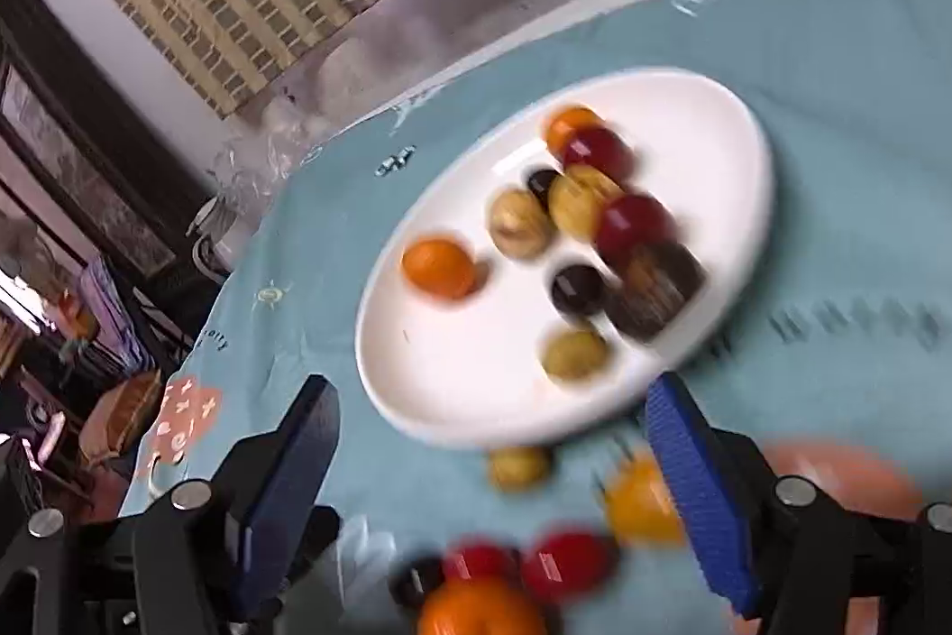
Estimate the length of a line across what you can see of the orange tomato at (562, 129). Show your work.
True size ≈ 3.5 cm
Endpoints: (546, 142), (589, 109)
Apparent size = √((589 - 546)² + (142 - 109)²) = 54 px
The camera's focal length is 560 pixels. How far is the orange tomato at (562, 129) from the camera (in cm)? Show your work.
Distance from the camera = focal length × true size / apparent size = 560 × 3.5 / 54 = 36.3 cm
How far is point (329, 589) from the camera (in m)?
0.246
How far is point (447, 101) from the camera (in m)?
0.568
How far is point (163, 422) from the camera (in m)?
0.477
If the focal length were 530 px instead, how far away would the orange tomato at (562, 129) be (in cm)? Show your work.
Distance from the camera = focal length × true size / apparent size = 530 × 3.5 / 54 = 34.4 cm
